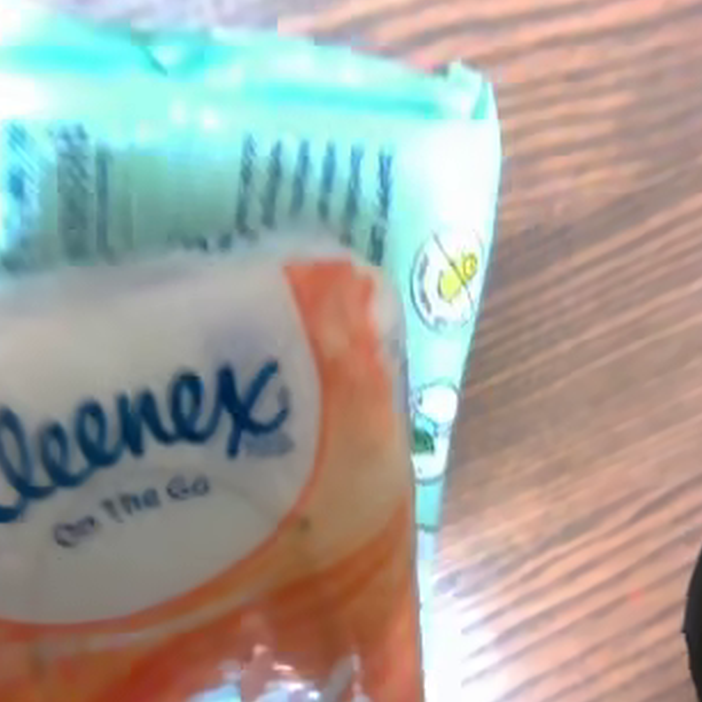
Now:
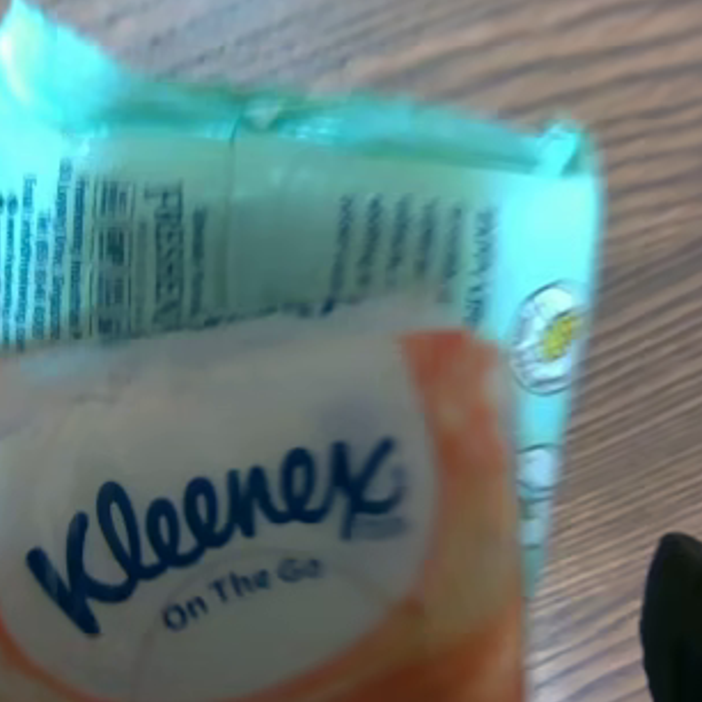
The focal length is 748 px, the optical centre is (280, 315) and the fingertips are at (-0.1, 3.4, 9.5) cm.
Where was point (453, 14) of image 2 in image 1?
out of view
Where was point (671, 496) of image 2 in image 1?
[589, 447]
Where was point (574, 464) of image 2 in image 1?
[497, 418]
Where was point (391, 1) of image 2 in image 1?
out of view
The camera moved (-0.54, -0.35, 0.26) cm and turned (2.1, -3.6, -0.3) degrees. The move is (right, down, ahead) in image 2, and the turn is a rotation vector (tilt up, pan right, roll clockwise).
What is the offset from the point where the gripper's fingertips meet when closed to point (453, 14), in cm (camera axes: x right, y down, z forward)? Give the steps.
Same point in image 1: out of view, so can't triangulate
Depth by eye: about 18.3 cm
Right of the camera = (x - centre x) * depth / focal length = (453 - 280) * 18.3 / 748 = 4.2 cm
Down from the camera = (y - centre y) * depth / focal length = (14 - 315) * 18.3 / 748 = -7.4 cm
Offset = (right, down, depth) - fingertips = (4.2, -7.4, 18.3) - (-0.1, 3.4, 9.5) = (4.3, -10.8, 8.8) cm
Between the fingers? no
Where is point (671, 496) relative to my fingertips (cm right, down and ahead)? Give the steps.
Same point in image 1: (589, 447)
Lens distortion: small
With the camera's turn undone = (589, 447) rotated by (-2.1, 3.6, 0.3) degrees = (647, 482)
Shift in x = 647 - 671 = -24 px
Pixels from centre = 647 - 280 = 367 px
Depth = (focal length * move right - pixels from centre * move ahead) / shift = (748 * (-0.54) - 367 * 0.26) / (-24) = (-403.92 - 95.42) / (-24) = -499.34 / (-24) = 20.8 cm
Right of the camera = (x - centre x) * depth / focal length = (671 - 280) * 20.8 / 748 = 10.9 cm
Down from the camera = (y - centre y) * depth / focal length = (496 - 315) * 20.8 / 748 = 5.0 cm
Offset = (right, down, depth) - fingertips = (10.9, 5.0, 20.8) - (-0.1, 3.4, 9.5) = (11.0, 1.6, 11.3) cm
Between the fingers? no
